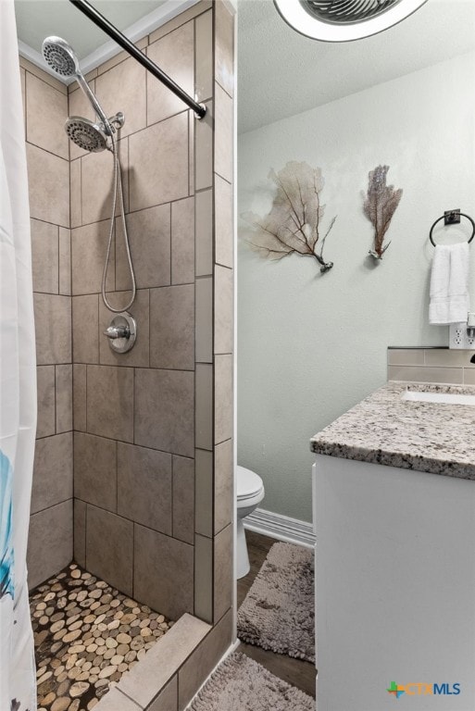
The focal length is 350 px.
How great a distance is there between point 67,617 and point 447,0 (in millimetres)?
2842

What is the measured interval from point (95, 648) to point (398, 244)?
2.14 meters

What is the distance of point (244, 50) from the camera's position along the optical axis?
5.32 feet

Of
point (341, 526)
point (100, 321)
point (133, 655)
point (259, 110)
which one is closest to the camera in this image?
point (341, 526)

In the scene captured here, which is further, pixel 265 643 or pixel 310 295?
pixel 310 295

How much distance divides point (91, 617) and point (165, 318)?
1.20m

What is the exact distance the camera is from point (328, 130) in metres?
1.95

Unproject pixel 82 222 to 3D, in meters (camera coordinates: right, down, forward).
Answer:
(-0.70, -0.60, 1.59)

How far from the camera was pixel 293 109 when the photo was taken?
201 centimetres

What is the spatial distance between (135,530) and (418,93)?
241cm

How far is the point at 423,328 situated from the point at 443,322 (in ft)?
0.46

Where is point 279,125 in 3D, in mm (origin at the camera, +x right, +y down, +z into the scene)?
(250, -1379, 2102)

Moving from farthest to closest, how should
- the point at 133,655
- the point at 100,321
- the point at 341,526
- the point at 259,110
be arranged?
the point at 259,110 > the point at 100,321 > the point at 133,655 > the point at 341,526

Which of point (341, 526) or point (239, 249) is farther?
point (239, 249)

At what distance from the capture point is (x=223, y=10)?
121 cm

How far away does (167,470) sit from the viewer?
134cm

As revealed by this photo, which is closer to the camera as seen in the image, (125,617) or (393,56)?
(125,617)

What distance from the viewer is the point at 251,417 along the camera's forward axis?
2.25 m

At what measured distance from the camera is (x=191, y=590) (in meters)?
1.28

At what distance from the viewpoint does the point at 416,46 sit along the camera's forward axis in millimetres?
1585

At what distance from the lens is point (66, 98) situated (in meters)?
1.63

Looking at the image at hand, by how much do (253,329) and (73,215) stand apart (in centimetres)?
116

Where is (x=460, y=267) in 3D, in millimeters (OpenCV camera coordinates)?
(1015, -402, 1595)
